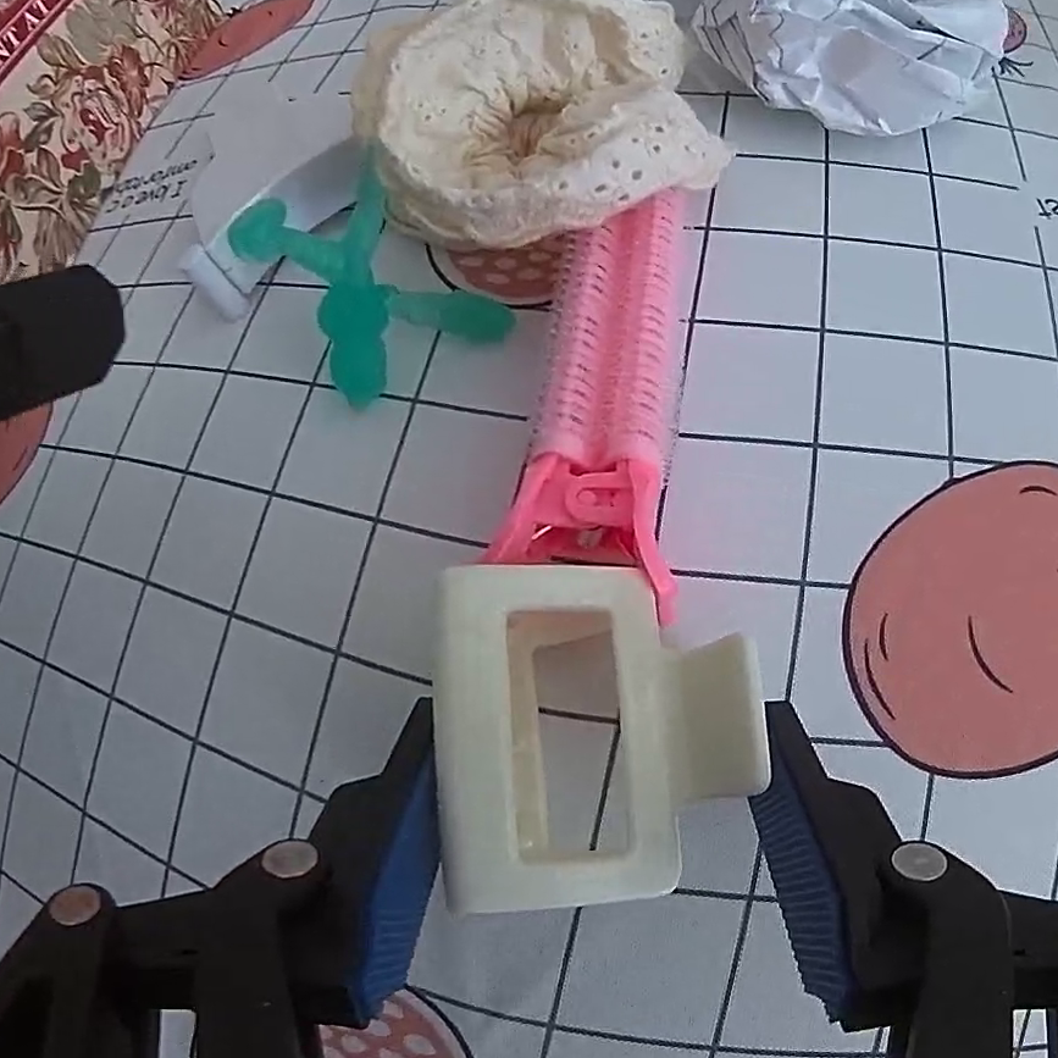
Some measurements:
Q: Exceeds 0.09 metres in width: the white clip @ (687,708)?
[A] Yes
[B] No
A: [B]
